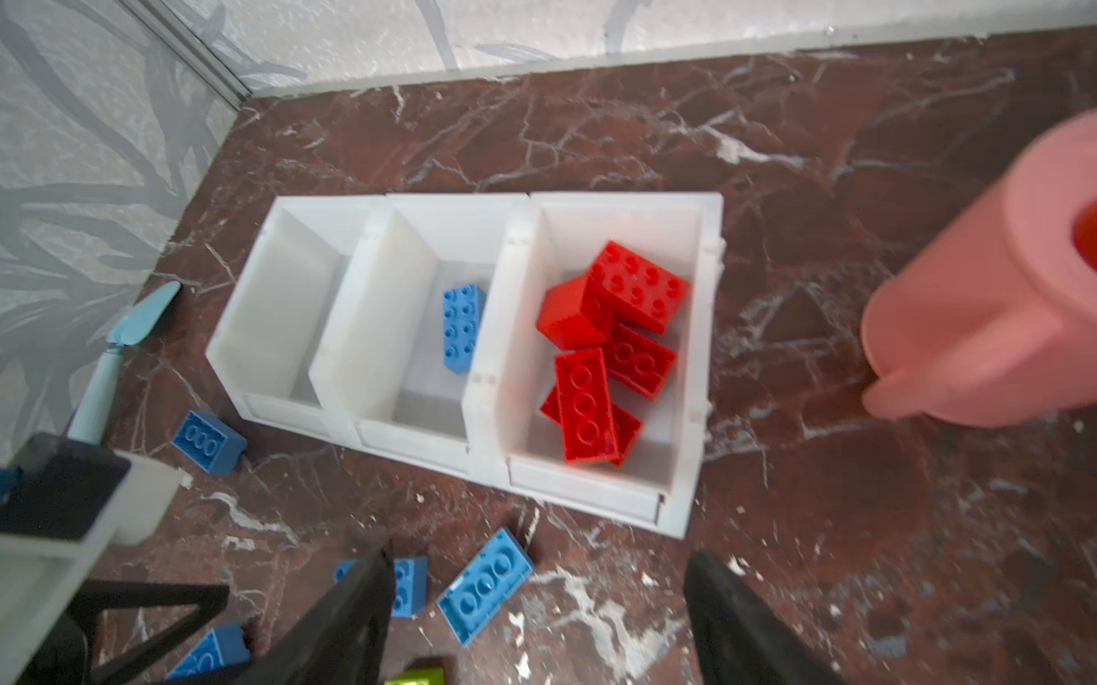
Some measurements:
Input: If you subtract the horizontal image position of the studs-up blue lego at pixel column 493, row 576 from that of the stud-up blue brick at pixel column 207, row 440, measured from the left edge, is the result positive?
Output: No.
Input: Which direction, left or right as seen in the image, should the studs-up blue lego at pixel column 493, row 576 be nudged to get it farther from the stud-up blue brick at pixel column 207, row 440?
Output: Right.
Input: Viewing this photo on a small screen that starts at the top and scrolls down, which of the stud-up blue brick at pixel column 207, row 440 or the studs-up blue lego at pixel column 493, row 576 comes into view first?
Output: The stud-up blue brick.
